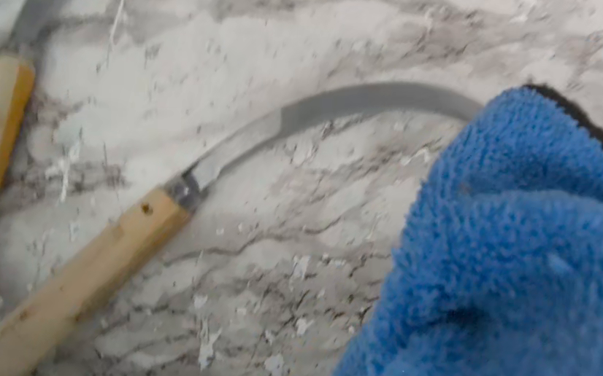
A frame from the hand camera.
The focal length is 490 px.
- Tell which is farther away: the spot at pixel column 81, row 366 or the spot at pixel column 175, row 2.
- the spot at pixel column 175, row 2
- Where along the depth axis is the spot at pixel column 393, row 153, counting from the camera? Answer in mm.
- 246 mm
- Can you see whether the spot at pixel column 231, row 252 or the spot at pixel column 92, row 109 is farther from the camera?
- the spot at pixel column 92, row 109
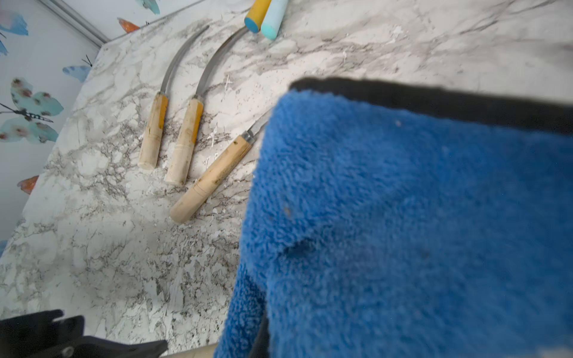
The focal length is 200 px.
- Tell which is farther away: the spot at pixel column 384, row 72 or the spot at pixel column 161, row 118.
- the spot at pixel column 161, row 118
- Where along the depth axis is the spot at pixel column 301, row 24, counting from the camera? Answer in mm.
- 296 mm
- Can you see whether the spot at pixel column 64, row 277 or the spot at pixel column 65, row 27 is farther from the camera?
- the spot at pixel column 65, row 27
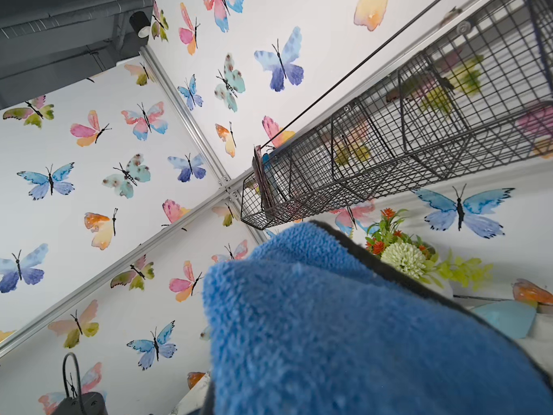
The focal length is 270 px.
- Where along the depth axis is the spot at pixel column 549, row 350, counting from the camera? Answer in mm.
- 402 mm
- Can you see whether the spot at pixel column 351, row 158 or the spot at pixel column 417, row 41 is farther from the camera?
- the spot at pixel column 351, row 158
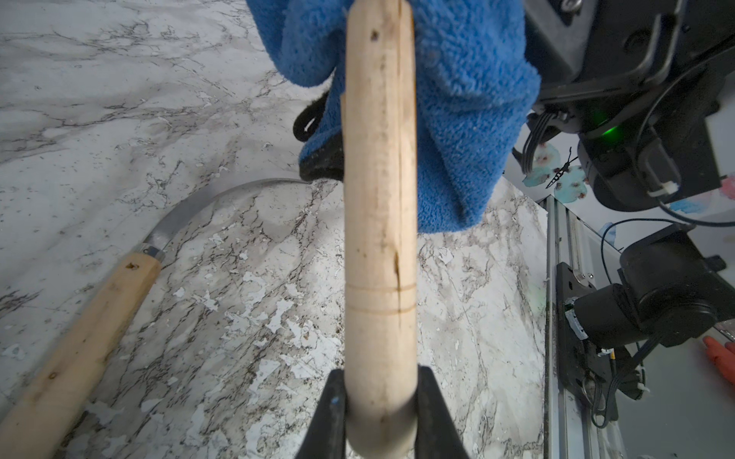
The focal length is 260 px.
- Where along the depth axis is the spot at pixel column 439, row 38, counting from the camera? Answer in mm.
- 74 mm
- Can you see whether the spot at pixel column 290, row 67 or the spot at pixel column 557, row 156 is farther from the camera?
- the spot at pixel column 557, row 156
